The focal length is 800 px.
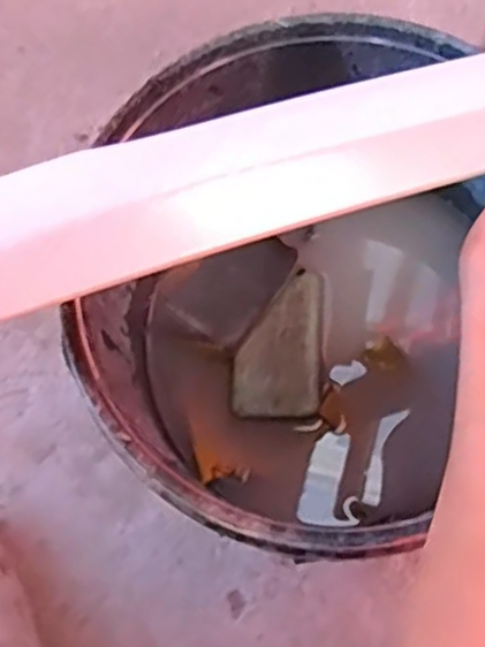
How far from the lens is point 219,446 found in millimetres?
555

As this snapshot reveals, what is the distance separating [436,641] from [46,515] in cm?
51.2

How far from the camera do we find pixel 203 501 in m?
0.398

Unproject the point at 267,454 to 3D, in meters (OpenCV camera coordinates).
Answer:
(0.018, 0.087, 0.547)

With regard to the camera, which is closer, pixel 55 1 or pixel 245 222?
pixel 245 222

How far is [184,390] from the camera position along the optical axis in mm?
568

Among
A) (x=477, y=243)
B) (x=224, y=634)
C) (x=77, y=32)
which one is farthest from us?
(x=77, y=32)

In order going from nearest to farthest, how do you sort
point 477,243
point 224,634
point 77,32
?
1. point 477,243
2. point 224,634
3. point 77,32

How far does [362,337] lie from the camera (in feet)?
1.885

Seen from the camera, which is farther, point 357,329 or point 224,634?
point 224,634

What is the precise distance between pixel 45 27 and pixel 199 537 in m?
0.571

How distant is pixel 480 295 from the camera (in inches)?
12.40

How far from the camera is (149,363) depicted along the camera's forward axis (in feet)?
1.881

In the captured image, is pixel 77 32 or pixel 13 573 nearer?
pixel 13 573

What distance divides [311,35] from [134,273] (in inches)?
9.42

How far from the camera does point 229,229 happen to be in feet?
1.078

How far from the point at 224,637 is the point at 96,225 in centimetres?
46.0

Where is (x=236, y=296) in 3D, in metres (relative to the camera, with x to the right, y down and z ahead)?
(-0.004, -0.020, 0.578)

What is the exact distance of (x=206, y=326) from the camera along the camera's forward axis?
1.882 ft

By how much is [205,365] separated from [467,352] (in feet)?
0.914

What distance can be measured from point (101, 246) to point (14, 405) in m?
0.466

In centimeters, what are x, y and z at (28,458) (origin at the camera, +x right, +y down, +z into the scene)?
(-18.7, 11.8, 73.9)

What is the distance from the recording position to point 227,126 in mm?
331
